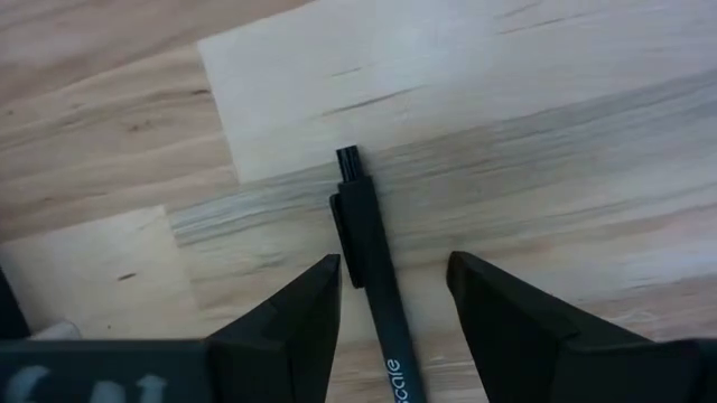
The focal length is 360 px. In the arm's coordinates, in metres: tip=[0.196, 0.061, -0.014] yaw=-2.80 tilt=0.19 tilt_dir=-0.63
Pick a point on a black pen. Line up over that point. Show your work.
Black pen: at (354, 203)
Going straight down, the gripper lands at: (395, 268)
Gap right in the picture ≈ -0.013 m
Gap up in the picture ≈ 0.020 m
Picture right, in the arm's axes = (cos(yaw), sin(yaw)) = (cos(-2.80), sin(-2.80)) = (-0.942, -0.335)
Picture up, in the arm's axes = (-sin(yaw), cos(yaw)) = (0.335, -0.942)
Move = gap right · picture right + gap up · picture up = -0.013 · (-0.942, -0.335) + 0.020 · (0.335, -0.942) = (0.019, -0.014) m
New position = tip + move = (0.196, 0.061) + (0.019, -0.014) = (0.215, 0.047) m
Distance to move = √(0.019² + (-0.014)²) = 0.024 m
Already lined up (within 0.02 m)? 0.024 ≥ 0.02, so no
